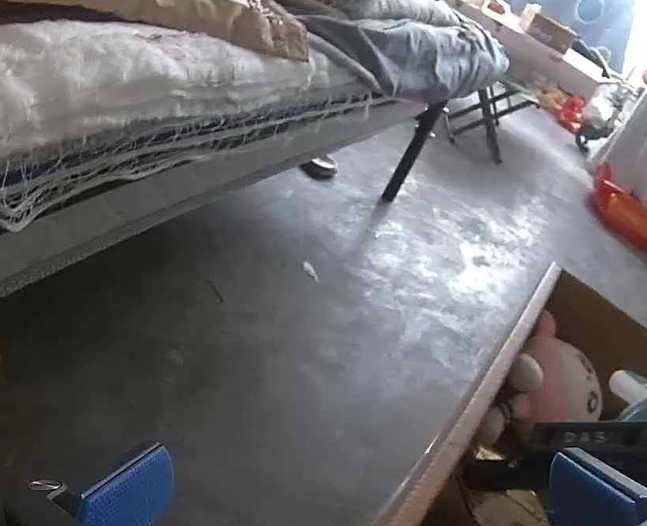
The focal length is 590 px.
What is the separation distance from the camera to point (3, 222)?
37.4 cm

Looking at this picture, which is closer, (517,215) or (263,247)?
(263,247)

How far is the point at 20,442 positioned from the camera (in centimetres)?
69.7

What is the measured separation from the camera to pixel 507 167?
2237 millimetres

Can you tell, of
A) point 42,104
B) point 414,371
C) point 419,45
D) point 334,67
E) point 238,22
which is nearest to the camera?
point 42,104

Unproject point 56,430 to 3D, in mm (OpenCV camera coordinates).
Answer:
(-375, 224, 736)

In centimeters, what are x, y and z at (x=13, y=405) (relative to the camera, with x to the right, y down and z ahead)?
(-44.3, 19.2, 73.7)

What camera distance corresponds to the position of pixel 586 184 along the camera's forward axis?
2.546 meters

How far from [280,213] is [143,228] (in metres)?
0.645

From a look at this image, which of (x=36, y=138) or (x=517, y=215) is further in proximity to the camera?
(x=517, y=215)

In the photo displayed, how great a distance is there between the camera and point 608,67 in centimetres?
327.8

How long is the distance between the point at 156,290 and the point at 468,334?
2.229 ft

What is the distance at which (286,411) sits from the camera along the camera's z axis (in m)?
0.926

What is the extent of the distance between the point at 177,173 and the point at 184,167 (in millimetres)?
11

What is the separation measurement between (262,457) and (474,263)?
2.946 feet

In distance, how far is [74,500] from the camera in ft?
0.302

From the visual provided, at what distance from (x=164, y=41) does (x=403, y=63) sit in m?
0.479

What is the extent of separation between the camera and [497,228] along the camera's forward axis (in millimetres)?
1772

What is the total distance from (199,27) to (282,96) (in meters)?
0.129

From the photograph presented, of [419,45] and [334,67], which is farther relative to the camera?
[419,45]

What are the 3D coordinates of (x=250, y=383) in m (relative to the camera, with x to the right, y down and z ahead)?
(-0.120, 0.195, 0.944)

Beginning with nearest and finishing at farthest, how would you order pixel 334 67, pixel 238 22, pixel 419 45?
pixel 238 22, pixel 334 67, pixel 419 45

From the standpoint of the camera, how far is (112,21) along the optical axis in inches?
18.05
